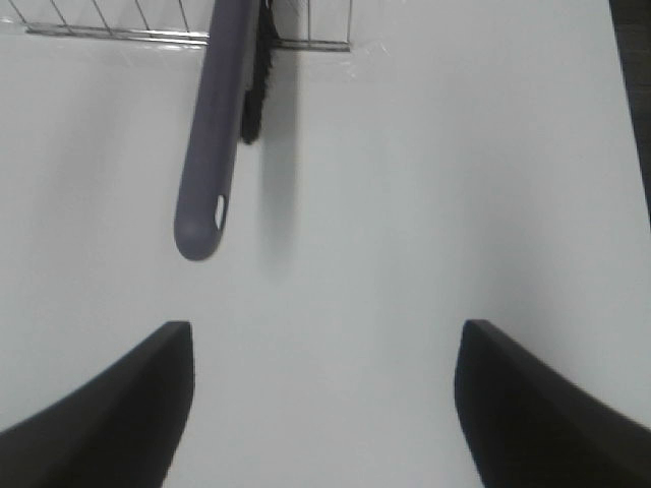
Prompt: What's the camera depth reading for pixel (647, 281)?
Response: 43.4 cm

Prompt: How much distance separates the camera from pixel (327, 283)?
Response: 41.8 cm

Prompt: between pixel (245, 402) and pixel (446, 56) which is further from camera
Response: Pixel (446, 56)

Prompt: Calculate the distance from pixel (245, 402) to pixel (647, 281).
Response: 34.7 cm

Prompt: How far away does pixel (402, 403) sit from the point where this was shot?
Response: 39.6 cm

